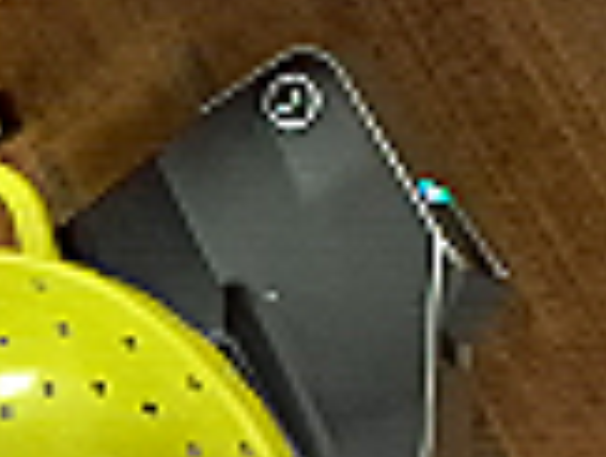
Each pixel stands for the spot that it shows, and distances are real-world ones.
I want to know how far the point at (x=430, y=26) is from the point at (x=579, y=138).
Around 232 mm
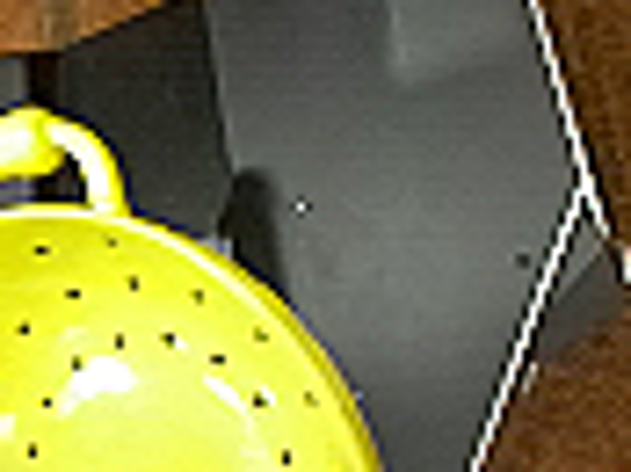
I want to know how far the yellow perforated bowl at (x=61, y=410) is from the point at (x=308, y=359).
Around 62 mm
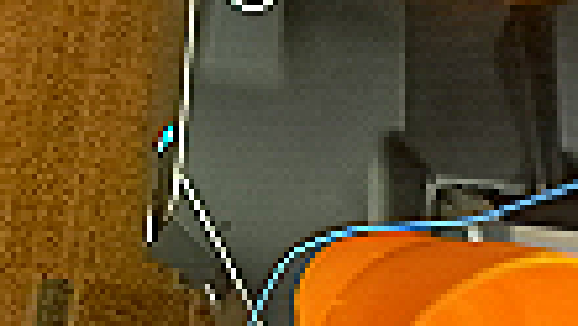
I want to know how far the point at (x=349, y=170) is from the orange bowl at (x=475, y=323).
Around 306 mm
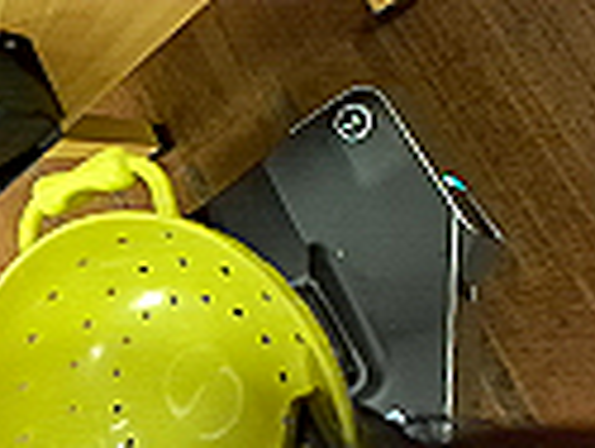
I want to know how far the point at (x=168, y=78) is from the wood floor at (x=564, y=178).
Around 950 mm
